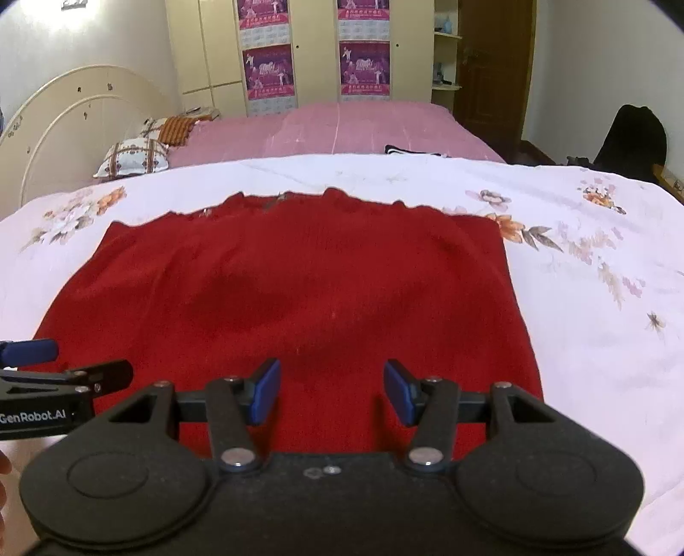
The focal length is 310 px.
(1) Find out if pixel [209, 221] is farther than 20 cm from the camera
Return JSON.
Solution: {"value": true}
(2) Length of the straight line joining pixel [166, 173] and pixel [489, 259] in cm? Roughly is fine. Return JSON.
Solution: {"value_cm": 53}
(3) Range to pixel [211, 178] in cm? Roughly is fine. Return JSON.
Solution: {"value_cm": 45}
(4) Give me the range from the camera to pixel [166, 173]. (in cm) Roughly is fine. Return JSON.
Solution: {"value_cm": 49}
(5) Can you see whether pixel [321, 139] or pixel [446, 322] is farther from the camera? Return JSON.
Solution: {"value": "pixel [321, 139]"}
(6) Give me the range from the camera to pixel [489, 259]. (in cm) Roughly is fine. Return JSON.
Solution: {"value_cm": 25}
(7) Looking at this photo, what's the depth of pixel [409, 146] in cm? Roughly is fine. Return JSON.
Solution: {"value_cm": 110}
(8) Kindly provide the distance between pixel [446, 322] and pixel [211, 178]. (in cm) Roughly is fine. Return JSON.
Solution: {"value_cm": 41}
